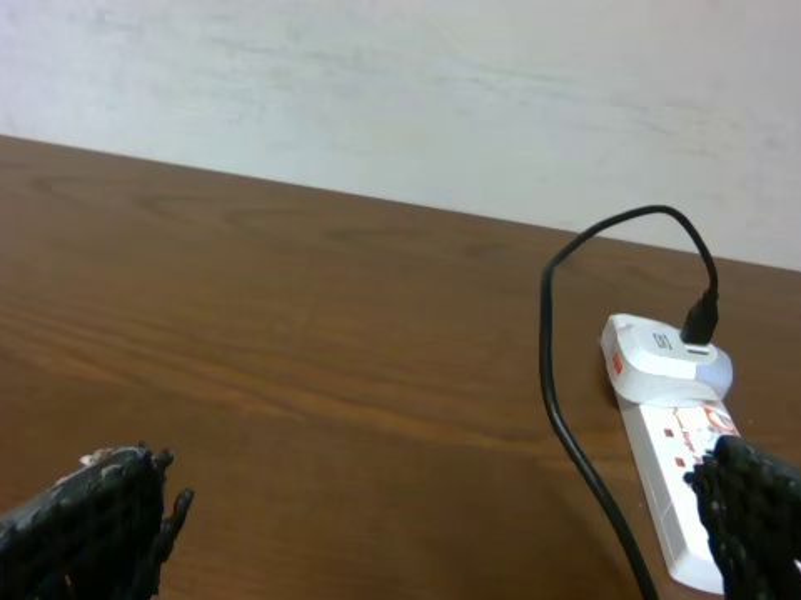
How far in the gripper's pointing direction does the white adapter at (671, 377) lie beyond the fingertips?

20.7 centimeters.

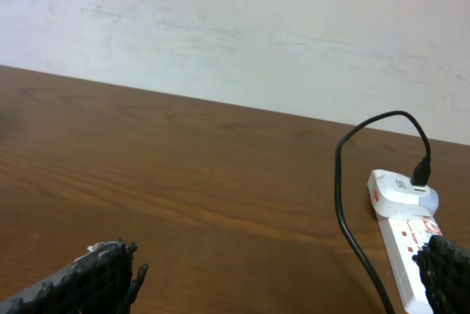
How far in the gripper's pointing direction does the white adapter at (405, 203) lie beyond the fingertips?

20.6 centimeters.

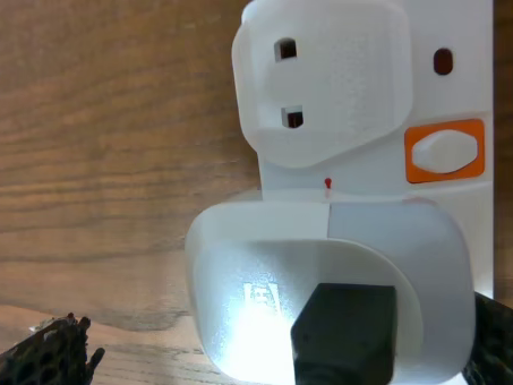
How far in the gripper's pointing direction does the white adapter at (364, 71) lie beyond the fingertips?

2.9 centimeters.

